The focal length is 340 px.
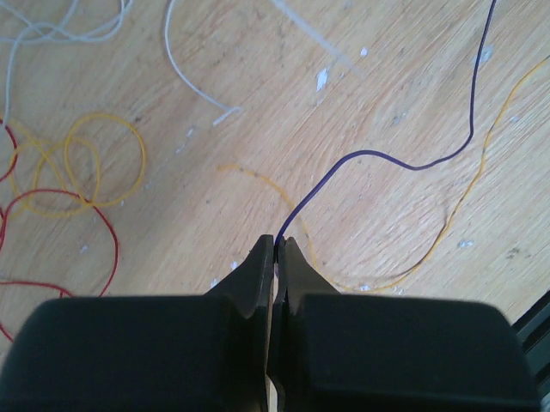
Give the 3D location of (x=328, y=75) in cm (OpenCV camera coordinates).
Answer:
(3.9, -9.6, 24.5)

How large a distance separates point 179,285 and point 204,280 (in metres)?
0.022

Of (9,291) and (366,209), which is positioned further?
(9,291)

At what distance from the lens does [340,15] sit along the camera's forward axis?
23.8cm

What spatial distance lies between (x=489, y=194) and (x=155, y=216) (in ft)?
0.856

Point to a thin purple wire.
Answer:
[379,154]

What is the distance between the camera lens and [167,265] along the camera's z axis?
0.275 meters

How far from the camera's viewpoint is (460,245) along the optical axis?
264mm

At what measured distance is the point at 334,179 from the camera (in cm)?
25.8

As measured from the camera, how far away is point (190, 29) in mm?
243

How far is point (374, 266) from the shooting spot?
0.269m

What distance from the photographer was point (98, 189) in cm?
26.6

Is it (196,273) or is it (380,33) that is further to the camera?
(196,273)

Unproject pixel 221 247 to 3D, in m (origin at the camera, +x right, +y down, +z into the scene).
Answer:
(-0.044, 0.033, 0.271)

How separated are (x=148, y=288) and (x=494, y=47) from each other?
1.056 ft

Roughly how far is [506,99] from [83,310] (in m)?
0.296

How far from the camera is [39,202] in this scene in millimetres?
269

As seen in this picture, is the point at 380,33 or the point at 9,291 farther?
the point at 9,291
